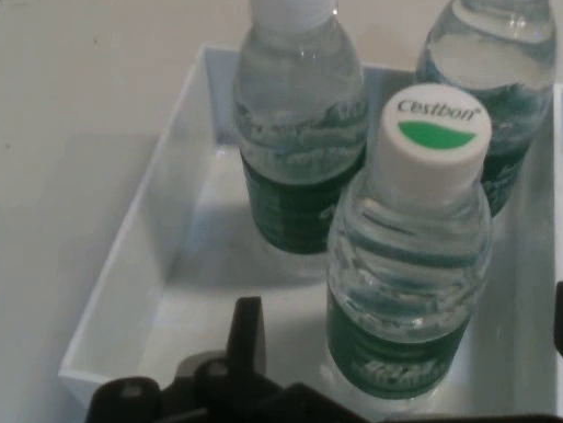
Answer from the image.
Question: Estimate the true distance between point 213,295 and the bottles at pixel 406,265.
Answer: 7 inches.

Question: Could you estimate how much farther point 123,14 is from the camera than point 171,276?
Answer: 5 inches.

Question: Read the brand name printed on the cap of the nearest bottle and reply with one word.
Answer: C'estbon

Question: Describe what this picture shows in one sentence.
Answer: Three clear plastic water bottles with green labels stand in a white rectangular bin on a pale surface, with dark gripper parts at the bottom edge.

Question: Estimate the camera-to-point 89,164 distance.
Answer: 17 inches.

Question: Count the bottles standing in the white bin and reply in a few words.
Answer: Three bottles

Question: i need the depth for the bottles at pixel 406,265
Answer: 9 inches.

